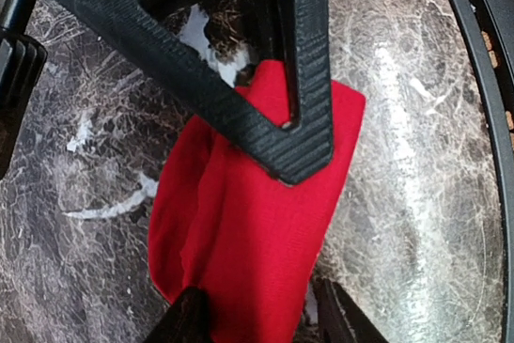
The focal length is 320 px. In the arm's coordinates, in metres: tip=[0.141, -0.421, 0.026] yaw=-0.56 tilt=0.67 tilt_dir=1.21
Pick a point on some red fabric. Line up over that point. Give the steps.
Red fabric: pixel (235, 234)
Spot straight below the gripper: (262, 296)
Offset right in the picture ≈ -0.005 m
Offset up in the picture ≈ 0.022 m
Picture right, in the arm's axes = (cos(yaw), sin(yaw)) = (cos(-0.56), sin(-0.56)) = (0.847, -0.531)
Picture up, in the arm's axes = (-sin(yaw), cos(yaw)) = (0.531, 0.847)
Move = offset right × picture right + offset up × picture up = -0.005 × (0.847, -0.531) + 0.022 × (0.531, 0.847) = (0.007, 0.021) m
New position = tip + move = (0.141, -0.421) + (0.007, 0.021) = (0.148, -0.400) m
Length of the move = √(0.007² + 0.021²) = 0.022 m
Lined up before moving (within 0.02 m)? 0.022 ≥ 0.02, so no
